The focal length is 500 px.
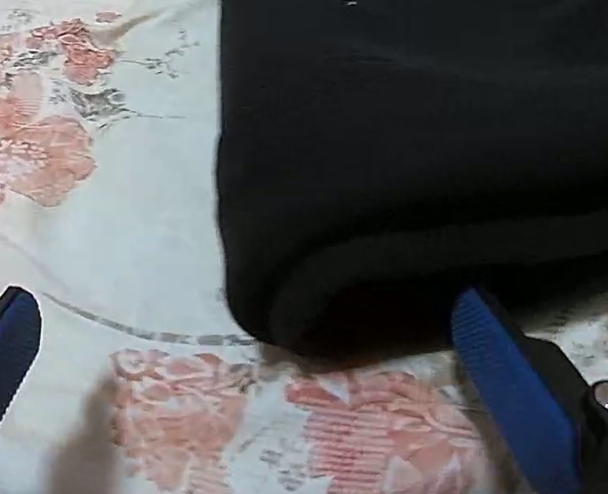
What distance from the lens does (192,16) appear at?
27.0cm

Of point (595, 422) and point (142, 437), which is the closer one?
point (595, 422)

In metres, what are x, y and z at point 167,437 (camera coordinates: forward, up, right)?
(0.128, -0.054, -0.035)

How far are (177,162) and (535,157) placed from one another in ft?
0.455

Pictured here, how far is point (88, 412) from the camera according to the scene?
0.131 metres

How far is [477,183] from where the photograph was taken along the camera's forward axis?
0.103 m

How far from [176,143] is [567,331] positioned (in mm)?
165

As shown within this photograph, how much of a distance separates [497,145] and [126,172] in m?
0.144

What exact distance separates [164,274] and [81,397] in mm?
50

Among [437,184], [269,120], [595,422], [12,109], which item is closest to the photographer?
[595,422]

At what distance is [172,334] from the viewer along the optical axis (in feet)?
0.489

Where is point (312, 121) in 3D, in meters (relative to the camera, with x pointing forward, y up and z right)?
(0.118, 0.030, 0.002)

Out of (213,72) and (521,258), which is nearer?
(521,258)

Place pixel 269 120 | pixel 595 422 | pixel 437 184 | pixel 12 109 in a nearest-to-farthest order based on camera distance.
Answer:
pixel 595 422, pixel 437 184, pixel 269 120, pixel 12 109

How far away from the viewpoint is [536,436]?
0.078 m

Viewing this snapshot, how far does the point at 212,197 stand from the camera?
0.183m

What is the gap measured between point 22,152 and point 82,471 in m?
0.146

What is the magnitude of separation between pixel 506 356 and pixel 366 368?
5.3 cm

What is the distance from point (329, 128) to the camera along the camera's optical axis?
11.5 centimetres

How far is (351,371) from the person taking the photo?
0.140 meters

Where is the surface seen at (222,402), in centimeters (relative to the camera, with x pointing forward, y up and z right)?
(13.5, -4.4, -2.2)

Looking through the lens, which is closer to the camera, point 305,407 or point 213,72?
point 305,407

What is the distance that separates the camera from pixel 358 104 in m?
0.117
